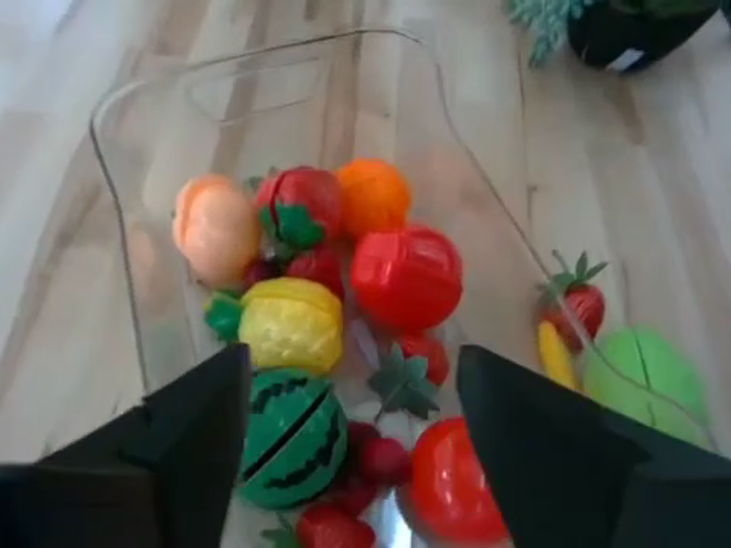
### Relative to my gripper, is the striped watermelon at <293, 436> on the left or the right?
Left, judging by the image.

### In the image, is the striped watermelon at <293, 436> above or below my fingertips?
The striped watermelon at <293, 436> appears below the fingertips in the image.

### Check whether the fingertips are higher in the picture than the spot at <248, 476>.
Yes.

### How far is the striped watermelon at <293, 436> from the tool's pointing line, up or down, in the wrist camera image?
Estimate: 6.9 cm down.

